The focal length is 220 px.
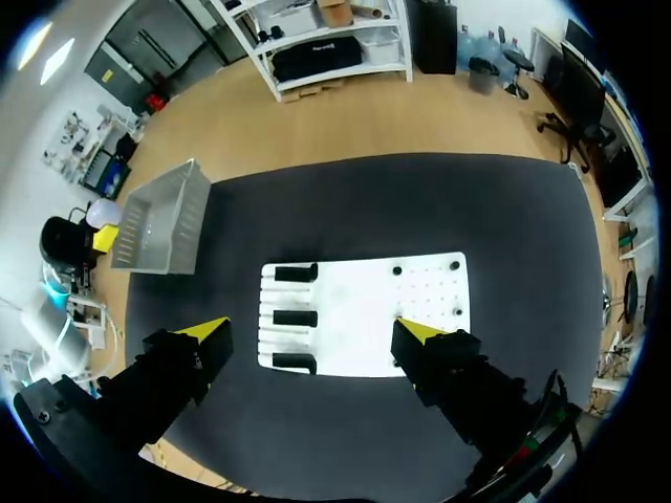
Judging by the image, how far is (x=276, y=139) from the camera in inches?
58.84

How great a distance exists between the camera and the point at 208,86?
2.402 metres

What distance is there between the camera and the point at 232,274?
36.1 cm

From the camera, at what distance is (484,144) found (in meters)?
1.015

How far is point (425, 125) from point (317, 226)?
51.76 inches

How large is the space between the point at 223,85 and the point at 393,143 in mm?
2523

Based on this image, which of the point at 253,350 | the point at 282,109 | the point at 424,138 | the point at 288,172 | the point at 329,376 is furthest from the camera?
the point at 282,109

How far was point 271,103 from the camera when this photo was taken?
1.683 metres

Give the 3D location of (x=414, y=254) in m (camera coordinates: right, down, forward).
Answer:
(0.127, 0.013, 0.284)

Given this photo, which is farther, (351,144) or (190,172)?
(351,144)

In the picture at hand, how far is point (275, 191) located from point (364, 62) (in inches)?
67.45

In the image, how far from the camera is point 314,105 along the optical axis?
150.6cm

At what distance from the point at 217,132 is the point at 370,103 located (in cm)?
143.8

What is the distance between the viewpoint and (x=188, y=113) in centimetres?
226.2

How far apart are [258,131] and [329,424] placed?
6.142 feet

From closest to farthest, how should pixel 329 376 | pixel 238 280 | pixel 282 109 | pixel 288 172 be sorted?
pixel 329 376 → pixel 238 280 → pixel 288 172 → pixel 282 109

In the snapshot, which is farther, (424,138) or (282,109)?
(282,109)

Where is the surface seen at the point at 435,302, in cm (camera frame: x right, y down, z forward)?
(14.7, 7.4, 25.2)

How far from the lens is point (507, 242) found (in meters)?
0.242

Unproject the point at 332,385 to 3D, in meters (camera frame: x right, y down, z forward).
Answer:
(0.016, 0.194, 0.262)

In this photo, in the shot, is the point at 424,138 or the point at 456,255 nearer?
the point at 456,255

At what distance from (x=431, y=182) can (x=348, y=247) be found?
166 mm

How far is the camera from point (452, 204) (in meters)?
0.286
